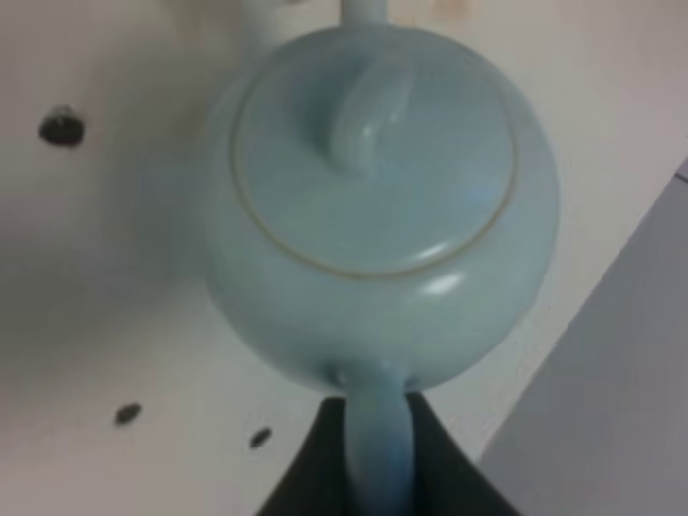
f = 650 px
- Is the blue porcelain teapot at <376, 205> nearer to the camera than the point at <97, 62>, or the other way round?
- the blue porcelain teapot at <376, 205>
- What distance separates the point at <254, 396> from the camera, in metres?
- 0.286m
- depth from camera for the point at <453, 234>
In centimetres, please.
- 10.9cm
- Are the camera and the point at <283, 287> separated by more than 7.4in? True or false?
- false
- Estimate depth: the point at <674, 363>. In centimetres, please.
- 51.1cm
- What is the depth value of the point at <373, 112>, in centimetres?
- 10.6cm
